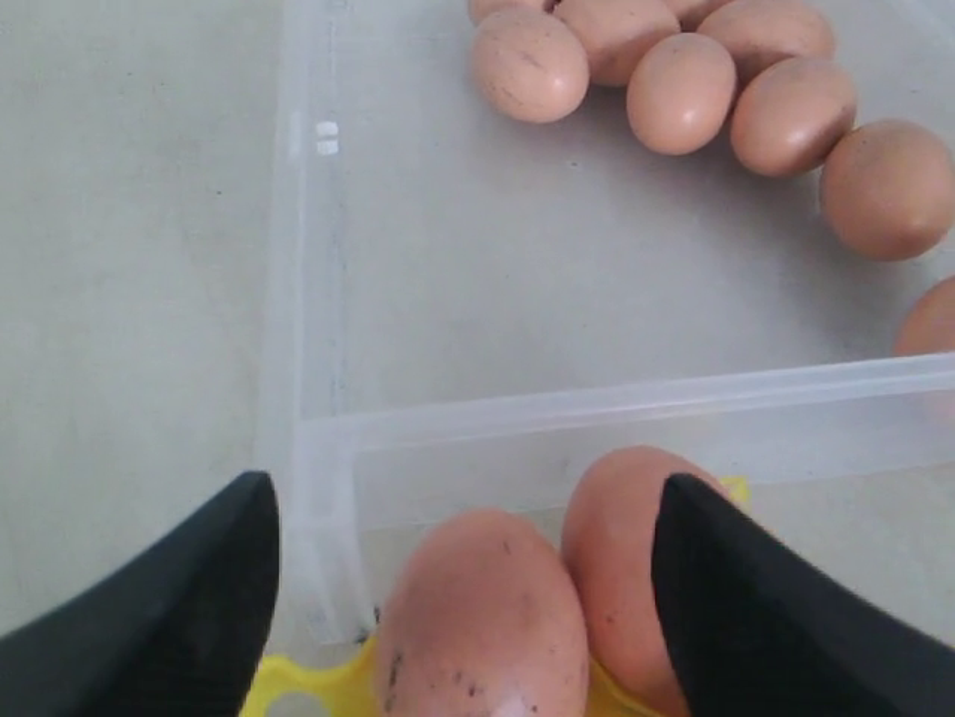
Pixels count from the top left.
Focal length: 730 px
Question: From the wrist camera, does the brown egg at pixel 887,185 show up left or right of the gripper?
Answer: Should be right.

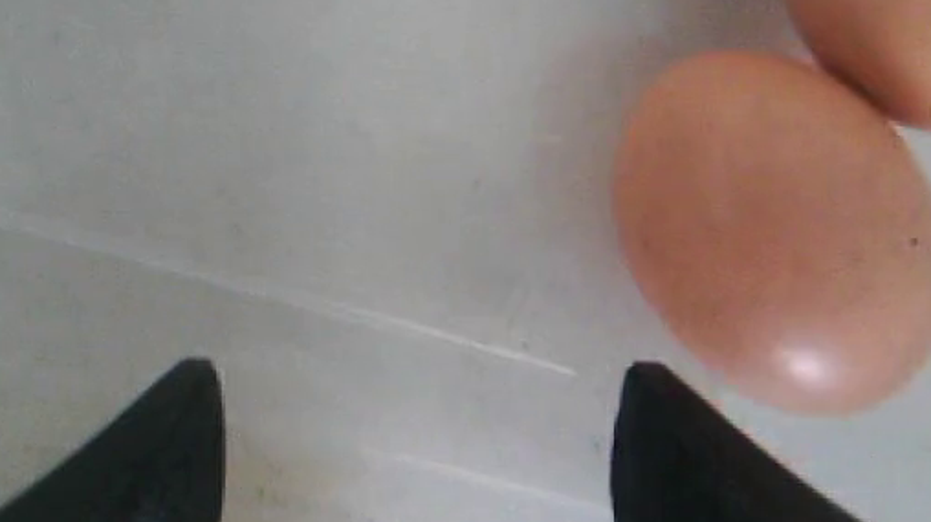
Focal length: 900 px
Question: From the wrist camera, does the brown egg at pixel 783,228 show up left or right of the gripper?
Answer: Should be right.

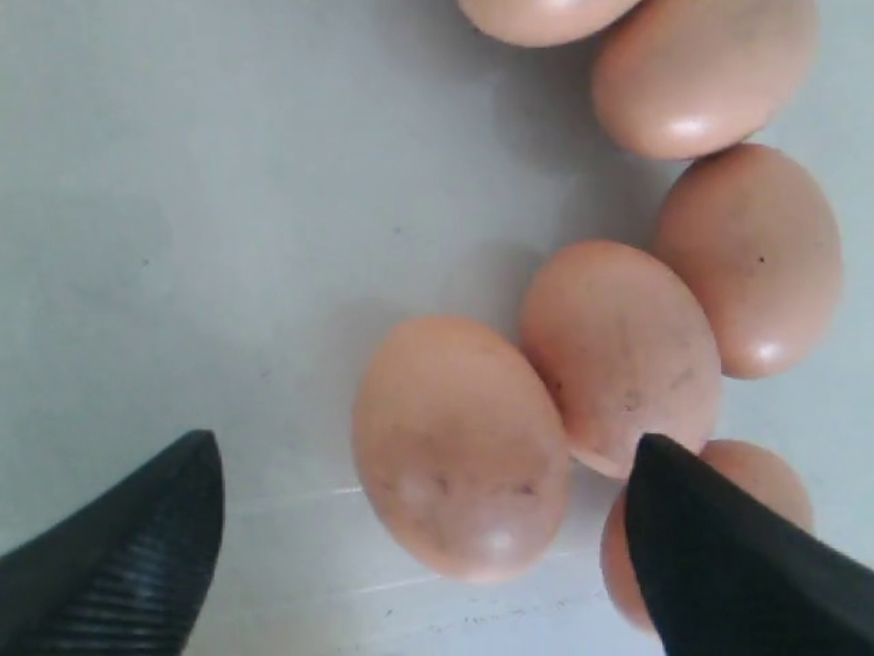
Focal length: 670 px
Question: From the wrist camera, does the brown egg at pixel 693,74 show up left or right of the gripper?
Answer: Should be right.

